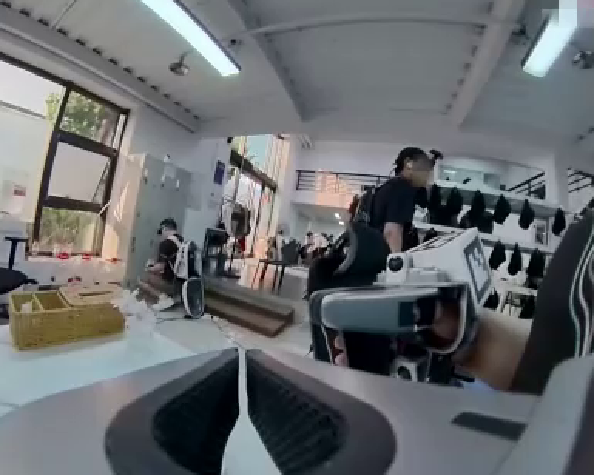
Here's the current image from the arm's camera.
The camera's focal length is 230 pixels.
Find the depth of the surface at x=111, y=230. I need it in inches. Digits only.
96.8
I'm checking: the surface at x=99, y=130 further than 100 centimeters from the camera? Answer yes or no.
Yes
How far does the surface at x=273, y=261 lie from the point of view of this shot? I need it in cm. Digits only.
330.4
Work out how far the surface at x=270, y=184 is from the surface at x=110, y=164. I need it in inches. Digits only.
134.6
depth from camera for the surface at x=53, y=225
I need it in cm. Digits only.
185.8
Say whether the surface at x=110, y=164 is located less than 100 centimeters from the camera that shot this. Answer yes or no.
No
